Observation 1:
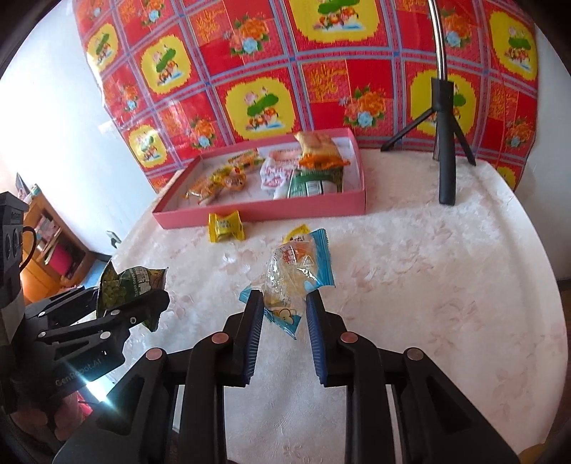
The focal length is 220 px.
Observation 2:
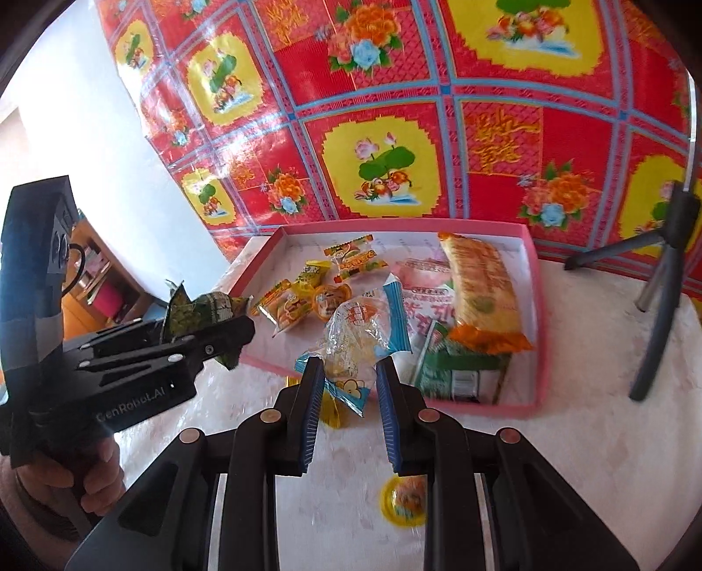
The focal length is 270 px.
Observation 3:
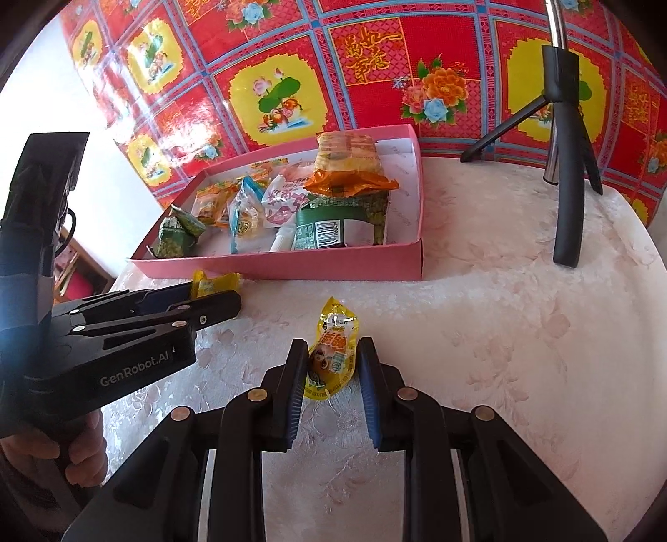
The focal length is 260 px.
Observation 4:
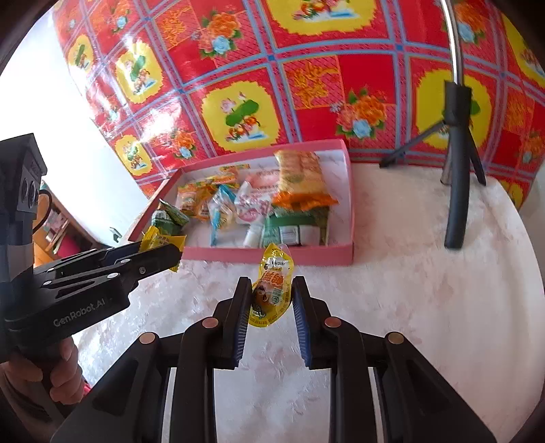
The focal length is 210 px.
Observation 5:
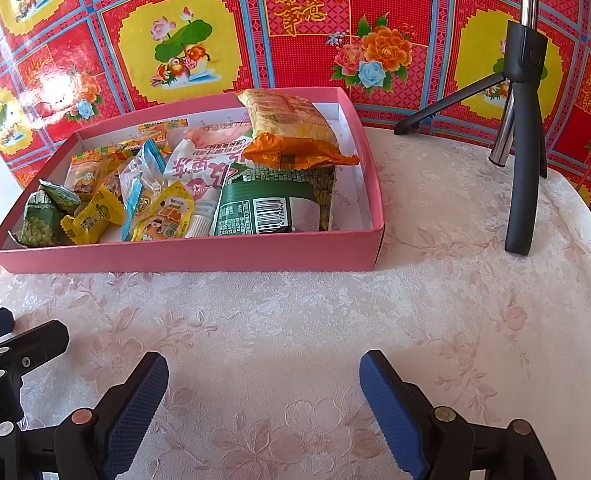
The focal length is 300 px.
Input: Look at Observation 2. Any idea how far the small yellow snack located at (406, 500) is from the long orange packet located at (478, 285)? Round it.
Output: About 13 centimetres.
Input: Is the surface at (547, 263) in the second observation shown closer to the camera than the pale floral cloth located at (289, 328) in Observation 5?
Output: No.
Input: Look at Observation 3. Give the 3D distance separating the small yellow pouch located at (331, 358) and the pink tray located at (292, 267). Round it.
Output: About 7 centimetres.
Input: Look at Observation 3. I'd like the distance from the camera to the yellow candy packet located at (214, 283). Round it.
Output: About 16 centimetres.
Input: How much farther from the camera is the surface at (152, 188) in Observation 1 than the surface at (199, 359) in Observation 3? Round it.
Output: 36 centimetres.
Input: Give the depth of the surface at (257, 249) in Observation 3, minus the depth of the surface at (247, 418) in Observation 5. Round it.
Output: 10 centimetres.
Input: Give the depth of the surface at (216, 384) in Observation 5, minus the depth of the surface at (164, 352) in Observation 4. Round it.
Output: 5 centimetres.
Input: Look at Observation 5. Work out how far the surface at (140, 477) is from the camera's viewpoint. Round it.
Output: About 8 centimetres.
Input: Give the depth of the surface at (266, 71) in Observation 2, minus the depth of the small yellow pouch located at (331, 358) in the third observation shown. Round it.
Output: 7 centimetres.
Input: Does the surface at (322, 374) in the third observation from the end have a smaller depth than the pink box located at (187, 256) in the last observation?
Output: Yes.
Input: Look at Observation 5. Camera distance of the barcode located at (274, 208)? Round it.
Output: About 13 centimetres.
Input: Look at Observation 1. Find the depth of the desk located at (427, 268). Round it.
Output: About 16 centimetres.
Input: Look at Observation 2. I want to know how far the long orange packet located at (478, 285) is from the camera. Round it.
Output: About 15 centimetres.
